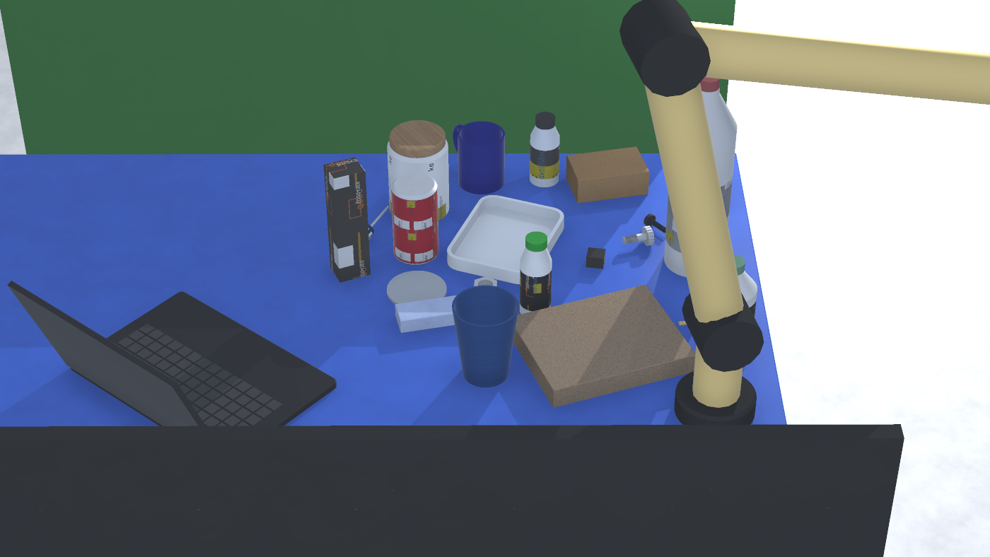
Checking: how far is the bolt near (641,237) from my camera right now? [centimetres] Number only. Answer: 277
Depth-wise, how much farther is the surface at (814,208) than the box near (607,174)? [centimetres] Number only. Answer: 139
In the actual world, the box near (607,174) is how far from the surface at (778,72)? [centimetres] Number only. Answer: 73
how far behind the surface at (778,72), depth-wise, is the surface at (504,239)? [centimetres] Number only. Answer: 64
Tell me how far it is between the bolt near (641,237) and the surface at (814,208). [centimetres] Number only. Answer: 156
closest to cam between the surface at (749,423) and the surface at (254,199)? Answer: surface at (749,423)
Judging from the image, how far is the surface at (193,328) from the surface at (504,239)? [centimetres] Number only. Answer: 48
